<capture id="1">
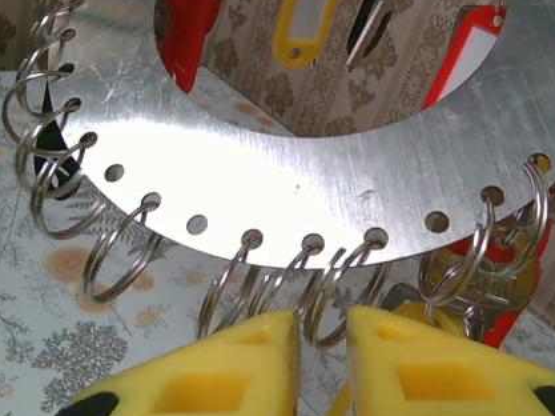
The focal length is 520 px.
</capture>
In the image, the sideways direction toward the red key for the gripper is left.
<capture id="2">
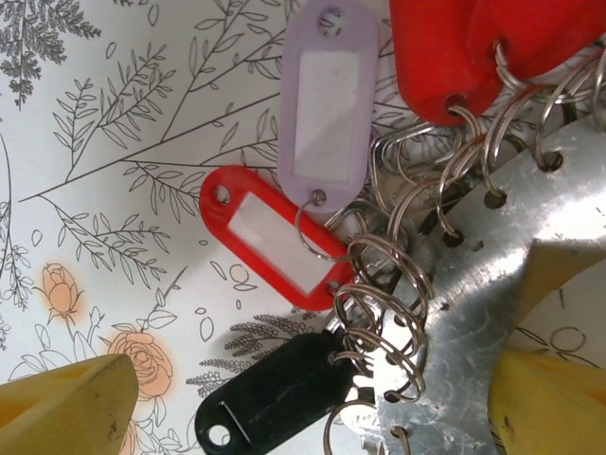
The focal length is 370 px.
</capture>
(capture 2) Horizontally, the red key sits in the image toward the right.
